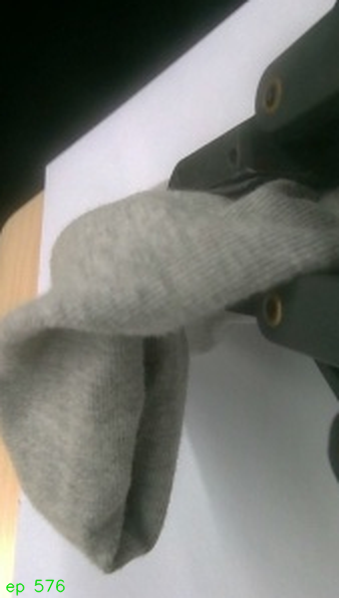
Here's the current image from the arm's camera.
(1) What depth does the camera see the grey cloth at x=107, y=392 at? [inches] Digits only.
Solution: 3.4
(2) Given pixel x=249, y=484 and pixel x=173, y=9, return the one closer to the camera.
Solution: pixel x=249, y=484
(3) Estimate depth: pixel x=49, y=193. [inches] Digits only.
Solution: 18.8
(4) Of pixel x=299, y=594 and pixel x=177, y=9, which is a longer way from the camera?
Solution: pixel x=177, y=9
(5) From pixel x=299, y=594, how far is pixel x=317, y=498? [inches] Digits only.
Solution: 1.2
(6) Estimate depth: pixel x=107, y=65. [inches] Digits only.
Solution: 41.0
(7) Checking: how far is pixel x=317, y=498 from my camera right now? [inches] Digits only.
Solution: 6.4
